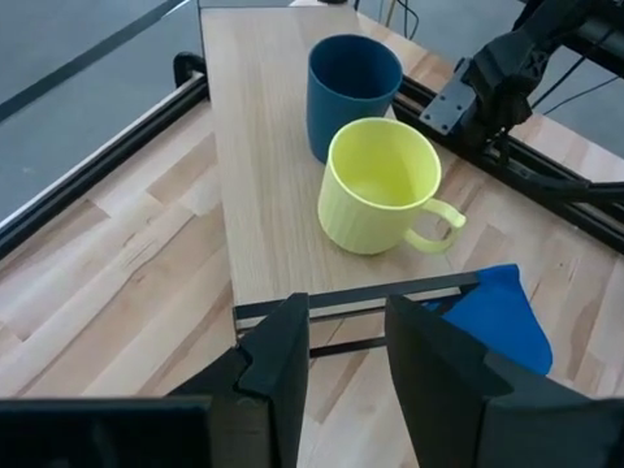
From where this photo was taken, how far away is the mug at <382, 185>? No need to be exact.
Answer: 38 centimeters.
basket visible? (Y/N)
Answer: N.
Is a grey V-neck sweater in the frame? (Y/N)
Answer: N.
